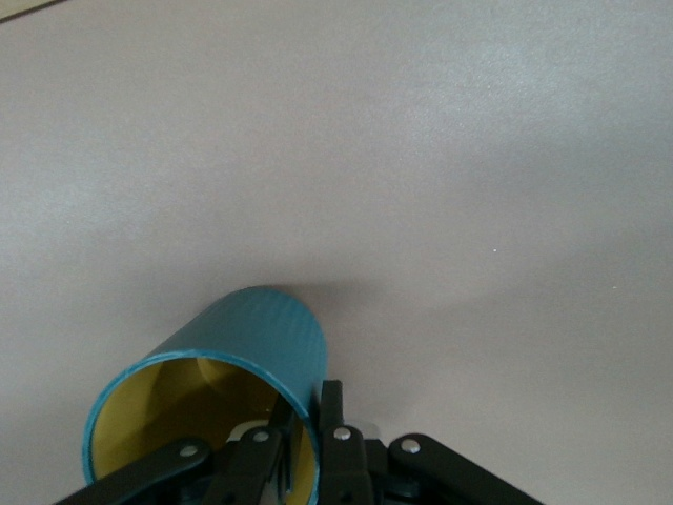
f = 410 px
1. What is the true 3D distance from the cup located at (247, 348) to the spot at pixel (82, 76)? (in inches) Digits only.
7.0
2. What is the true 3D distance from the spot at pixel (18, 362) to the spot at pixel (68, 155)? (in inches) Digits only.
4.9
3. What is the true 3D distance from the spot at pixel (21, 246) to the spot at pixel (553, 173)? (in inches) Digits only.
11.5
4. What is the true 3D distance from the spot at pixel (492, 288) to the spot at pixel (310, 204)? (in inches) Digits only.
4.3
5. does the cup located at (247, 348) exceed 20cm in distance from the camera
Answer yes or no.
No
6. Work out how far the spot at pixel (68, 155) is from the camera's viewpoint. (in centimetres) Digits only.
21.7
